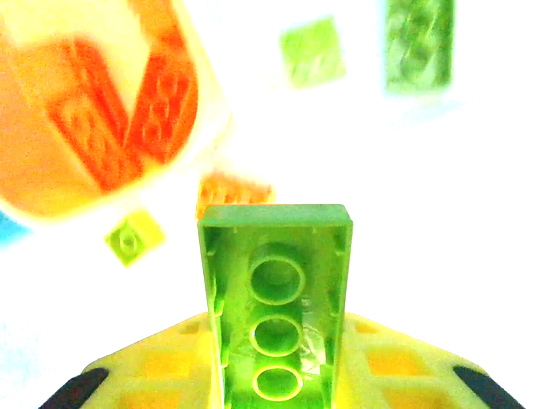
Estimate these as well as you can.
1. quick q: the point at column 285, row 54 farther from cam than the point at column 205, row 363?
yes
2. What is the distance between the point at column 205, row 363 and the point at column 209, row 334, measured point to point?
12 millimeters
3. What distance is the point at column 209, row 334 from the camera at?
77 millimeters
